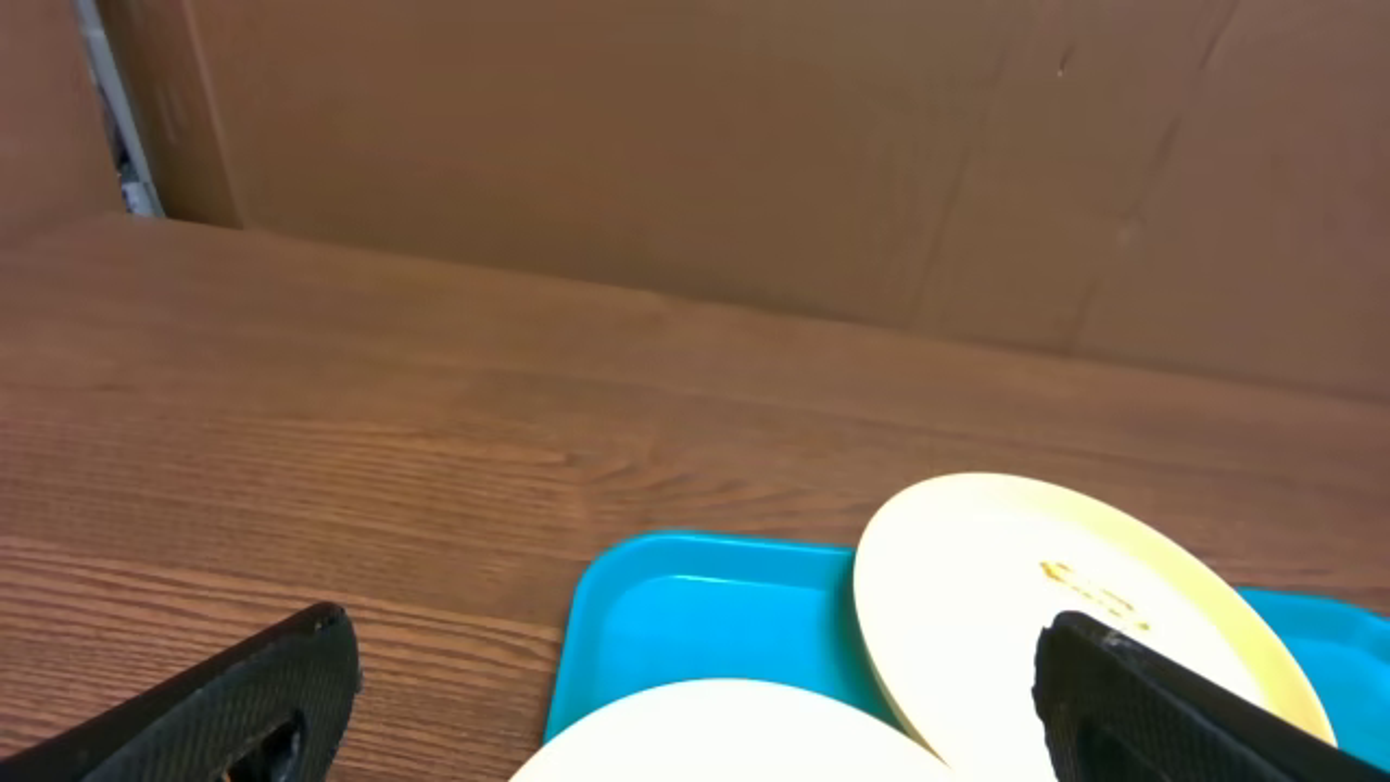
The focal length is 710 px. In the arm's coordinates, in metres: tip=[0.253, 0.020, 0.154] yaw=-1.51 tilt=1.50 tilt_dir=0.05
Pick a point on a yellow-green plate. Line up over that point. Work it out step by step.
Yellow-green plate: pixel (1021, 609)
Where the gripper would land: below the image
Offset right in the image ≈ 0.172 m
Offset up in the image ≈ 0.162 m
Image right, in the arm's axes = (cos(yaw), sin(yaw)) = (cos(-1.51), sin(-1.51)) = (0.061, -0.998)
Image up, in the arm's axes = (-sin(yaw), cos(yaw)) = (0.998, 0.061)
Move = offset right × image right + offset up × image up = 0.172 × (0.061, -0.998) + 0.162 × (0.998, 0.061) = (0.172, -0.162) m
Target = tip + move = (0.253, 0.020) + (0.172, -0.162) = (0.425, -0.142) m
Distance to move = √(0.172² + (-0.162)²) = 0.236 m
Lined up to begin with (within 0.02 m)? 0.236 ≥ 0.02, so no
